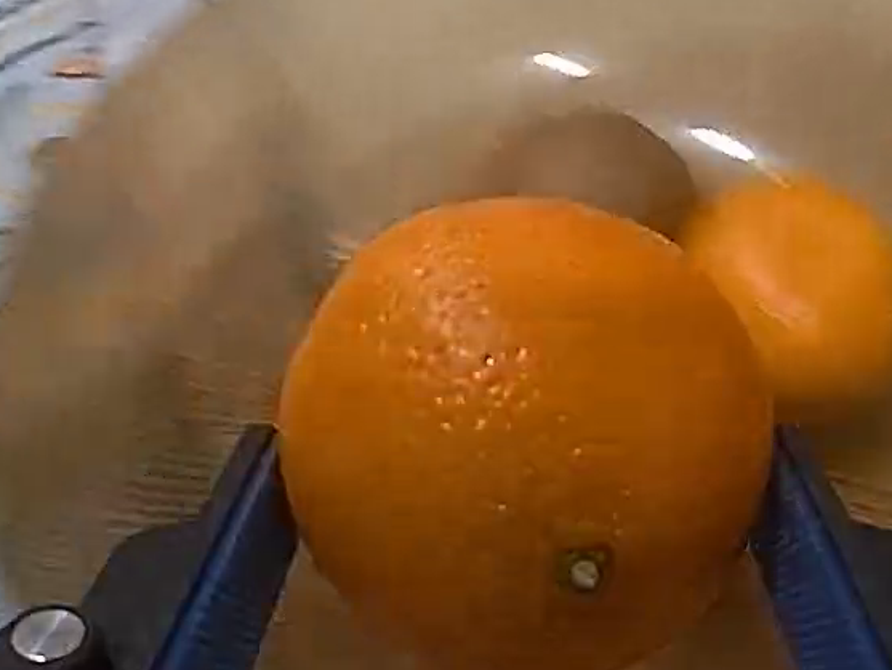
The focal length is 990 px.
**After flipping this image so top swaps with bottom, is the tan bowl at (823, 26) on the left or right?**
right

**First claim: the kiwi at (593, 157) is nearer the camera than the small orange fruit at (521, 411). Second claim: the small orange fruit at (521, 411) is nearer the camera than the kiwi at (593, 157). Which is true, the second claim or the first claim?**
the second claim

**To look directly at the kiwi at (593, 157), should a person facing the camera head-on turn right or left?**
left

